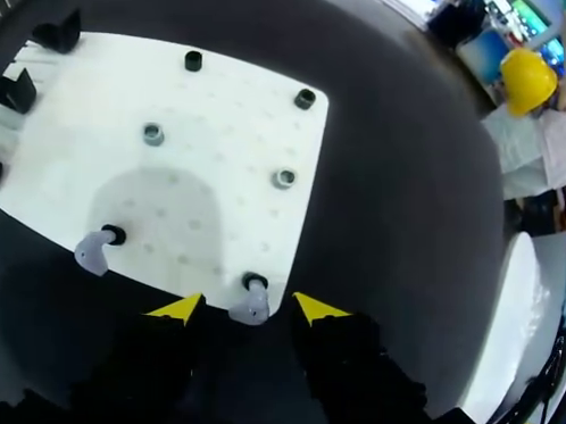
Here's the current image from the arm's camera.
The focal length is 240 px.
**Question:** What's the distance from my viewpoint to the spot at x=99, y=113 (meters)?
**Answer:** About 0.110 m from the camera.

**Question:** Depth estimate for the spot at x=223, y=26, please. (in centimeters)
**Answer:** I'd say 15.1 cm.

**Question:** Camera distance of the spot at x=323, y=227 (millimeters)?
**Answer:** The depth is 152 mm.

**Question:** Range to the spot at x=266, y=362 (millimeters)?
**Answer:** I'd estimate 128 mm.

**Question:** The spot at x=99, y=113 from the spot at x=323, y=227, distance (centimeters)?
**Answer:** About 16.4 cm, straight-line.

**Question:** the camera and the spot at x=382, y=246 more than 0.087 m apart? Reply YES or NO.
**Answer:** YES

